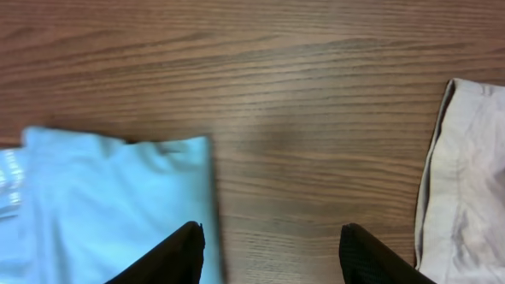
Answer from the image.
In a straight line, how far is the beige garment at (487, 180) from the fingertips? -> roughly 0.285 m
How far would my fingertips travel in a straight line to get to the T-shirt at (112, 206)? -> roughly 0.244 m
